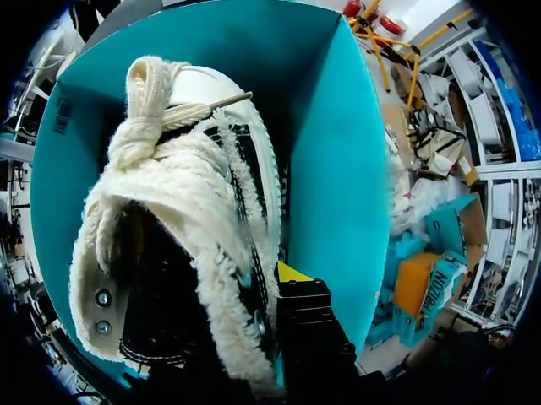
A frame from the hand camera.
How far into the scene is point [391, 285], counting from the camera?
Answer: 0.955 m
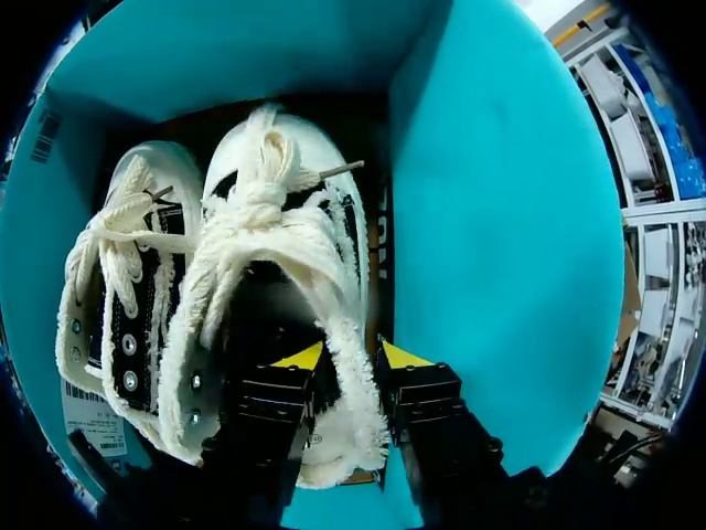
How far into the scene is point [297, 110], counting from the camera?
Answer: 0.160 m
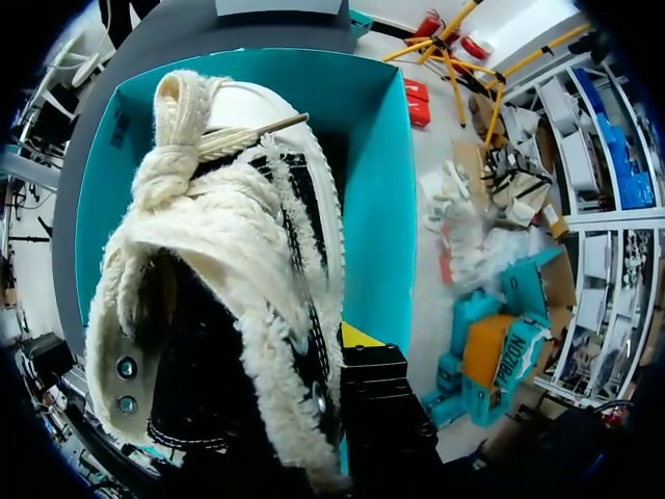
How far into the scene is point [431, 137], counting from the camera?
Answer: 1.181 m
